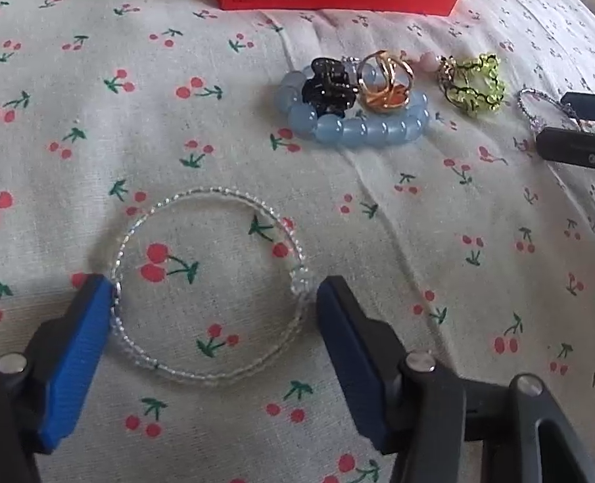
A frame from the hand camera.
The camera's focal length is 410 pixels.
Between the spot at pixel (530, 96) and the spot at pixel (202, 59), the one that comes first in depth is the spot at pixel (202, 59).
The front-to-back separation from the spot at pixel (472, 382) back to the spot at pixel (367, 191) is 2.6 inches.
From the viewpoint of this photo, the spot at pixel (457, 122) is 7.5 inches away.
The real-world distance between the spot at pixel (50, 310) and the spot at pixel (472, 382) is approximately 4.4 inches.
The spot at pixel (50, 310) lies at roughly 3.9 inches from the camera.
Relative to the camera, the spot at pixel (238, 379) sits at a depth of 4.2 inches.
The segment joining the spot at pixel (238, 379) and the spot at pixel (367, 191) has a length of 3.2 inches.
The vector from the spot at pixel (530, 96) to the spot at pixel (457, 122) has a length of 3.5 inches.
